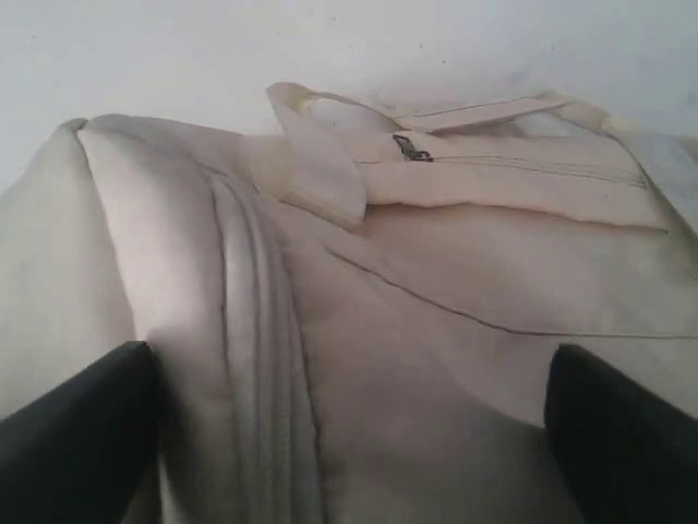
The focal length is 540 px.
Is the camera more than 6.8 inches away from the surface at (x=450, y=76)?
yep
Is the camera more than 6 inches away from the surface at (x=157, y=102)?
yep
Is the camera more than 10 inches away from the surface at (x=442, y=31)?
yep
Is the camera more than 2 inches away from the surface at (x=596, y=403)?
yep
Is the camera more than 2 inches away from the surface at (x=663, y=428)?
yep
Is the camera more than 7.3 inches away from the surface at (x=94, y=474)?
nope
